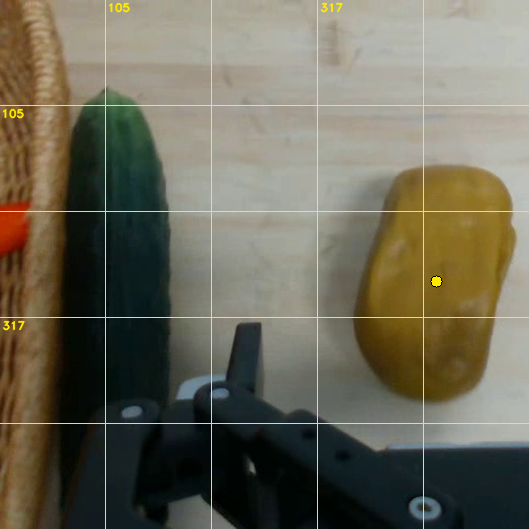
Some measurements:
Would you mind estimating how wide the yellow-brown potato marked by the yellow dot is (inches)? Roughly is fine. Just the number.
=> 2
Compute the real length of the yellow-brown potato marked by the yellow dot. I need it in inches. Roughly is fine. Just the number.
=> 3
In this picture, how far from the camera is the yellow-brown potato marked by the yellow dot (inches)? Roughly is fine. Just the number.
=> 9
